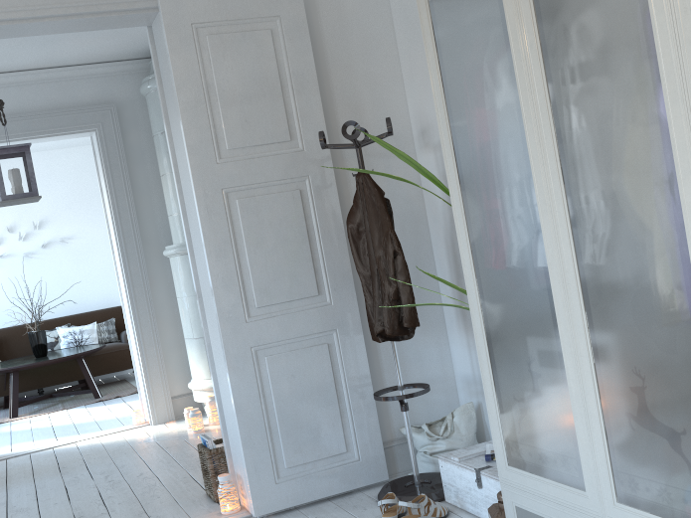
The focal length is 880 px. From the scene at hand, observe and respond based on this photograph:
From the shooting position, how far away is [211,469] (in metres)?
4.31

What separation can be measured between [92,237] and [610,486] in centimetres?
925

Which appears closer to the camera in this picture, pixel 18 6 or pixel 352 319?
pixel 18 6

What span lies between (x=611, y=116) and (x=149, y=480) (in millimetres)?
3164

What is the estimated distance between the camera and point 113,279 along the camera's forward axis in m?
10.6

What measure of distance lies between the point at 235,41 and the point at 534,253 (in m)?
1.89

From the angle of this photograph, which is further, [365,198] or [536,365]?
[536,365]

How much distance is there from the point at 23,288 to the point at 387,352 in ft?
23.6

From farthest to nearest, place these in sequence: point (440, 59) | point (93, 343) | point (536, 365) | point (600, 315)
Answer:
point (93, 343) → point (440, 59) → point (536, 365) → point (600, 315)

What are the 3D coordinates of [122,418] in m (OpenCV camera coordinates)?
(-1.89, 1.35, 7.37)

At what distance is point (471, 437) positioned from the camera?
4.08 meters

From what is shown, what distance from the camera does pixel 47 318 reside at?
1031 centimetres

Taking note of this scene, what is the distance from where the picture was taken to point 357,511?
3.81 m

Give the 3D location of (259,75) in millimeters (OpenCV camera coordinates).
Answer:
(-391, -830, 3986)

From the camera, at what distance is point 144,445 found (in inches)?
237

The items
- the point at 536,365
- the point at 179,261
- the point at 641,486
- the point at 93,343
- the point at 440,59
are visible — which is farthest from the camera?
the point at 93,343

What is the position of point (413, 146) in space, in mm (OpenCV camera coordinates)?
(329, -549, 4344)

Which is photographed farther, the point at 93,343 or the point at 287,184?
the point at 93,343

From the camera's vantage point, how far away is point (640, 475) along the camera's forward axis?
401cm

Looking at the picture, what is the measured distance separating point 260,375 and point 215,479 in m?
0.73

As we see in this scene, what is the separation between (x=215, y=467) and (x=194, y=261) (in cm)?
106

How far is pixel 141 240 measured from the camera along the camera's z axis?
6.84 m

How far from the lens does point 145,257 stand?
6843mm
